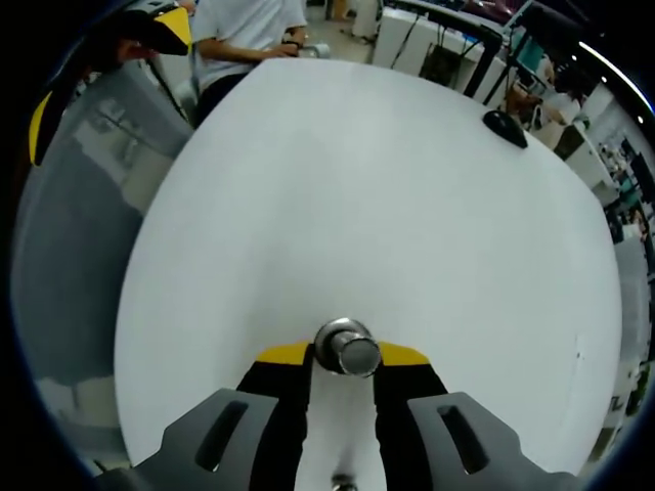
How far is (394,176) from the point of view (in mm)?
192

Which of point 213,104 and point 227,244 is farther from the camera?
point 213,104

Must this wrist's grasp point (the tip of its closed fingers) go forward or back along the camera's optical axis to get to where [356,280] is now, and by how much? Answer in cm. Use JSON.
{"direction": "forward", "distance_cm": 2.9}

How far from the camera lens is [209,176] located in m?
0.178

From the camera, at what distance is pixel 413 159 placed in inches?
8.03

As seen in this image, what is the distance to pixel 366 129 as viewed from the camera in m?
0.215

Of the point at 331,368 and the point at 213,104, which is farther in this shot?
the point at 213,104

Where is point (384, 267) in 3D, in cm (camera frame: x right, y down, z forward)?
(3.6, 1.4, 15.9)

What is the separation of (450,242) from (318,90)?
10.15 inches

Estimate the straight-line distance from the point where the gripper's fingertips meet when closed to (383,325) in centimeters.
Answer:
3.6

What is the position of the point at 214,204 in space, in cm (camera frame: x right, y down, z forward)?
(-10.8, -4.0, 16.8)

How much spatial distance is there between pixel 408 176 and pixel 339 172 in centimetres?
6.8

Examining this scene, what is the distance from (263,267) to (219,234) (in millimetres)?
49

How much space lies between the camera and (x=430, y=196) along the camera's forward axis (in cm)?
18.7

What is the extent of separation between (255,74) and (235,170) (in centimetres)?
24.3

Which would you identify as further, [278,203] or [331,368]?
[278,203]

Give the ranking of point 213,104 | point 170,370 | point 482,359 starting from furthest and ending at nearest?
point 213,104 → point 482,359 → point 170,370

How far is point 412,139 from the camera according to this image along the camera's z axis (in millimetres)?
216

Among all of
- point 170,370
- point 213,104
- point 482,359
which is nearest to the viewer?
point 170,370

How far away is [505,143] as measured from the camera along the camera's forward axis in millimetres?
252

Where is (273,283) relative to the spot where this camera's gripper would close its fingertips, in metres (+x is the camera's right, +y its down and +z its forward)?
(-0.048, -0.037, 0.023)

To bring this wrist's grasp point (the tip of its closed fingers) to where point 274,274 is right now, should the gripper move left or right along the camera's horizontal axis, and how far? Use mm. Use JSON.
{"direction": "left", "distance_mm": 48}

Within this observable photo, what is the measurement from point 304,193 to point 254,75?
28.7 cm

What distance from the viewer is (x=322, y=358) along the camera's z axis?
116mm

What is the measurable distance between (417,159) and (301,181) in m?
0.124

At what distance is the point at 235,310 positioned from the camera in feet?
0.457

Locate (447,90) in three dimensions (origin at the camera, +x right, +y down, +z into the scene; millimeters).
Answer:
(216, -306, 292)
